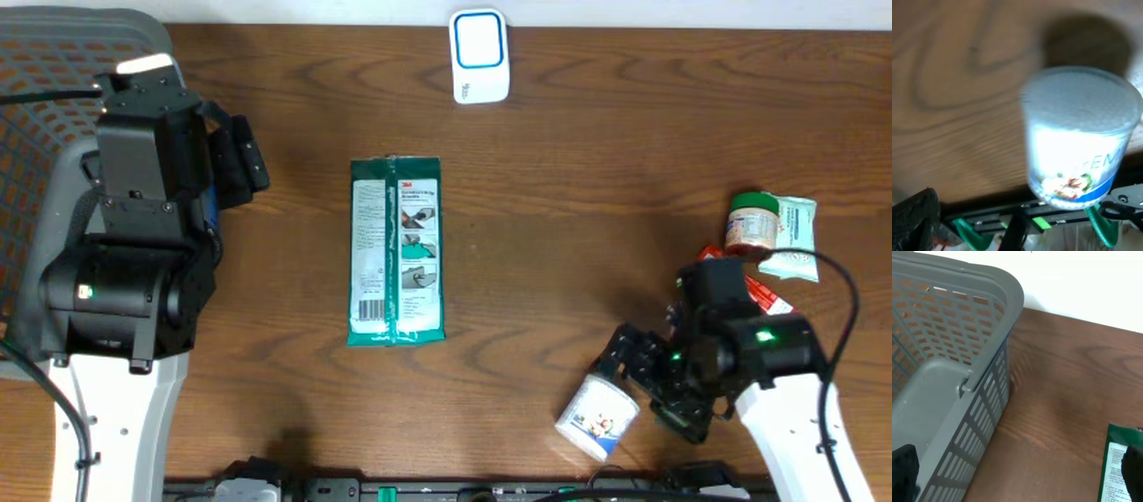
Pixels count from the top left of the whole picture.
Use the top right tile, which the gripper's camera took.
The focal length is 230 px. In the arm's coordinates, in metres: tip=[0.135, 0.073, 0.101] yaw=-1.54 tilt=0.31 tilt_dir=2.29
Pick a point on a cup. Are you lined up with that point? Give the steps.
Cup: at (1077, 132)
Spot straight below the gripper: (1068, 142)
Offset right in the image ≈ 0.005 m
Offset up in the image ≈ 0.007 m
Image right, in the arm's axes = (cos(yaw), sin(yaw)) = (cos(-1.54), sin(-1.54)) = (0.031, -1.000)
Image up, in the arm's axes = (-sin(yaw), cos(yaw)) = (1.000, 0.031)
Move = offset right * image right + offset up * image up = 0.005 * (0.031, -1.000) + 0.007 * (1.000, 0.031) = (0.007, -0.005) m
Target = tip + move = (0.135, 0.073) + (0.007, -0.005) = (0.142, 0.068) m
Length of the move = sqrt(0.007^2 + (-0.005)^2) = 0.009 m
Lined up (within 0.02 m)? 0.009 < 0.02, so yes
